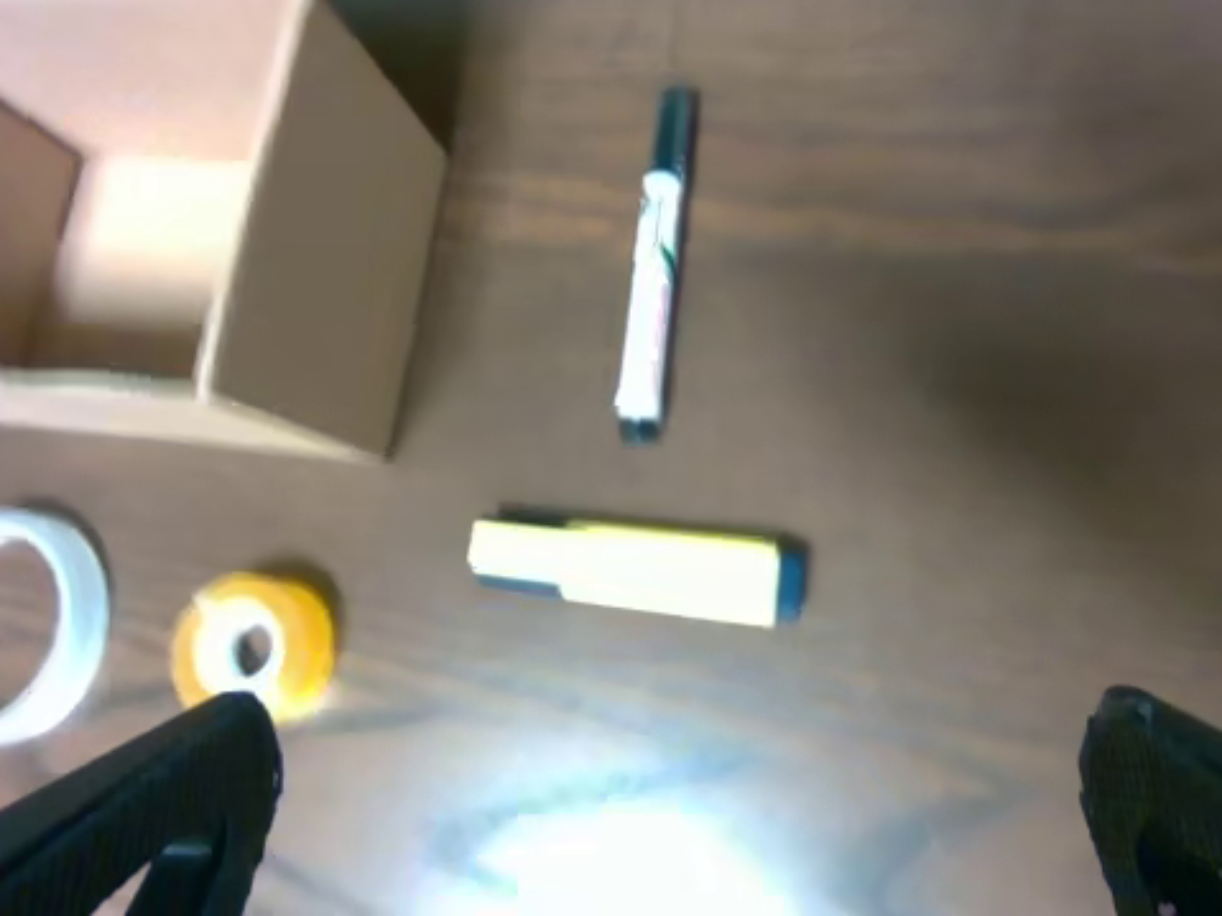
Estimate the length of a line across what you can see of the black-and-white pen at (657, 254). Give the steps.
True size ≈ 14.2 cm
Edges: (637, 443), (676, 85)
Apparent size = √((676 - 637)² + (443 - 85)²) = 360 px
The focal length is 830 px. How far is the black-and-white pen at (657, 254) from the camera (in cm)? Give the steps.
Distance from the camera = focal length × true size / apparent size = 830 × 14.2 / 360 = 32.7 cm
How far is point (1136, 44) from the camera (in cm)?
30.0
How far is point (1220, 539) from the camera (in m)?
0.263
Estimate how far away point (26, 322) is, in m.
0.363
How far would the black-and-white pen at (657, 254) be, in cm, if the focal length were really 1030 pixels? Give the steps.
Distance from the camera = focal length × true size / apparent size = 1030 × 14.2 / 360 = 40.6 cm
